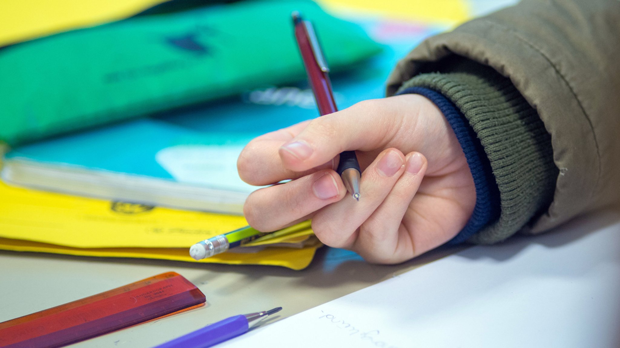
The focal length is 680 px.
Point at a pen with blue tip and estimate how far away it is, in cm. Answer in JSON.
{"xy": [325, 95], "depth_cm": 40.2}
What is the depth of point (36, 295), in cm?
36.8
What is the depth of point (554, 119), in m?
0.378
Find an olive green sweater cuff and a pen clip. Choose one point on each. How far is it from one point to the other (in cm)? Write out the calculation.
Olive green sweater cuff: at (502, 143), depth ≈ 37.2 cm
Pen clip: at (315, 46), depth ≈ 43.4 cm
Difference across the image ≈ 12.0 cm
Depth difference = 43.4 - 37.2 = 6.2 cm
Distance = √(difference across the image² + depth difference²) = √(12.0² + 6.2²) = 13.5 cm
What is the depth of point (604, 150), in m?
0.395
